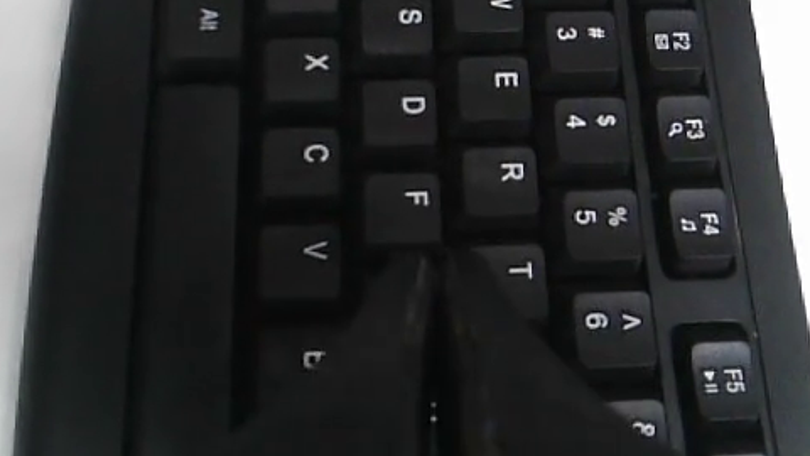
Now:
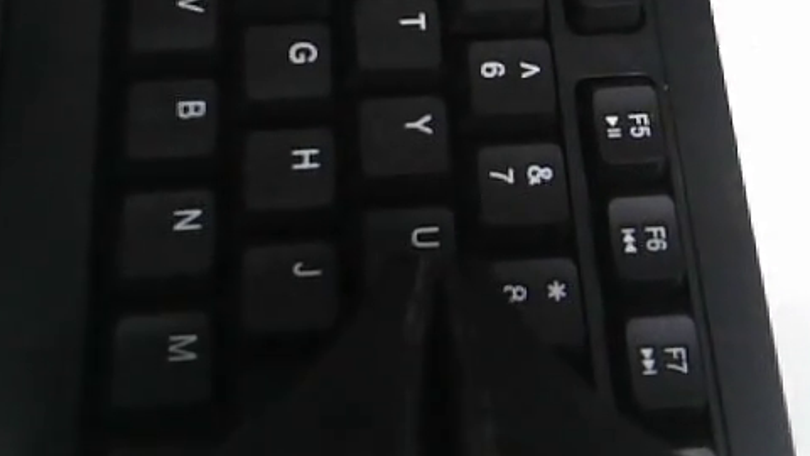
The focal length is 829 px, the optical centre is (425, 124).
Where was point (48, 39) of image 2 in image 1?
[183, 285]
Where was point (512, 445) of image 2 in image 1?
on the gripper
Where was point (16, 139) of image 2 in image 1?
[155, 386]
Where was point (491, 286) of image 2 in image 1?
on the gripper
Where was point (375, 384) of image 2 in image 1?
on the gripper
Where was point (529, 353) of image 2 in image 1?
on the gripper
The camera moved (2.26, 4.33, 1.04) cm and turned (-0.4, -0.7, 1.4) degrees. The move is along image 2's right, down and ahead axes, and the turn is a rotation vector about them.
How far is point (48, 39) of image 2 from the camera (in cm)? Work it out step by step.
Match in image 1: (183, 285)
Lens distortion: small
With the camera's turn undone = (183, 285) rotated by (0.4, 0.7, -1.4) degrees = (198, 284)
Disparity in y = 284 - 39 = 245 px
Pixels from centre = 284 - 124 = 160 px
Depth = (focal length * move down - pixels from centre * move ahead) / disparity = (829 * 4.33 - 160 * 1.04) / 245 = (3589.57 - 166.4) / 245 = 3423.17 / 245 = 14.0 cm
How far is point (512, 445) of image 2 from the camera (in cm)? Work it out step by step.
Match in image 1: it moves with the camera, so can't triangulate
Depth by eye ≈ 6.8 cm
